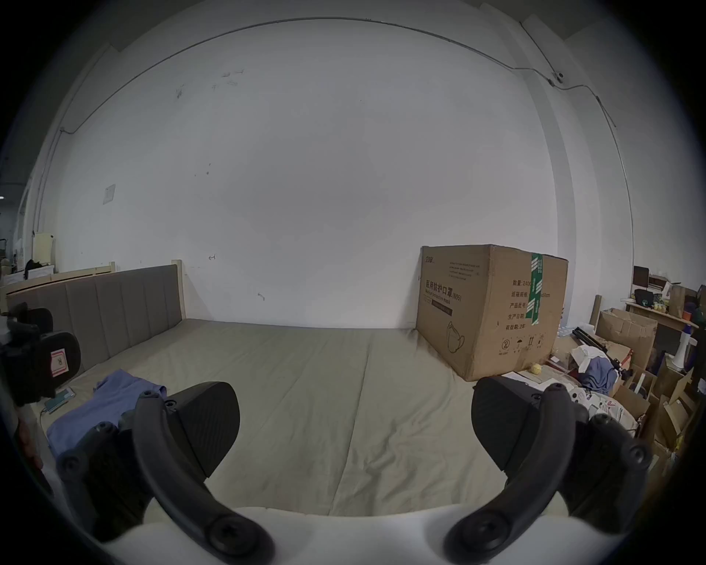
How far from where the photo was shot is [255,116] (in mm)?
968

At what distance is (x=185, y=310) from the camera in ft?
3.617

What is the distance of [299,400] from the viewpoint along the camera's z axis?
53.7cm

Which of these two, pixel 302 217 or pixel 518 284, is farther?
pixel 302 217

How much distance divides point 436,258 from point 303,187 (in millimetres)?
814

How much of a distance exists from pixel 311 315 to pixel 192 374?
0.724 metres

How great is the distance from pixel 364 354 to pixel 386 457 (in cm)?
52.9

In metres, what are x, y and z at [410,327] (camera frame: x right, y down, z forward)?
(0.357, 0.274, 1.244)

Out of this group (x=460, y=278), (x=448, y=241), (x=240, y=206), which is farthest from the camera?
(x=448, y=241)

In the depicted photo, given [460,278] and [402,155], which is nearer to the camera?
[460,278]

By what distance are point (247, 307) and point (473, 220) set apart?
4.966ft

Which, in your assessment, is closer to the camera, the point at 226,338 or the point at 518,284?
the point at 518,284

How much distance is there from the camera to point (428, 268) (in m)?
1.094

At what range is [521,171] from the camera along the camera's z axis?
1148mm

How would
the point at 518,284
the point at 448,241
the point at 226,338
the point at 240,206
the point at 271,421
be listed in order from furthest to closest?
the point at 448,241 → the point at 240,206 → the point at 226,338 → the point at 518,284 → the point at 271,421

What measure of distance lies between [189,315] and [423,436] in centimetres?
145.5

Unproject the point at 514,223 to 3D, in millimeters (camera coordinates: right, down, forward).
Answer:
(1201, -446, 1211)

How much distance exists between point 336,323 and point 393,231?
623mm

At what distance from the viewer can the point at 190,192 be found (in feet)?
3.281

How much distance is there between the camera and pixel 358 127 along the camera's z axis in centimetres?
104.3

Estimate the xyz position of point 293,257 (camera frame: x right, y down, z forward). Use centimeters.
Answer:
(-32.7, -14.4, 112.9)

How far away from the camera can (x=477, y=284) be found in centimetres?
64.7

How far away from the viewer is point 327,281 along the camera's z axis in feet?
3.815
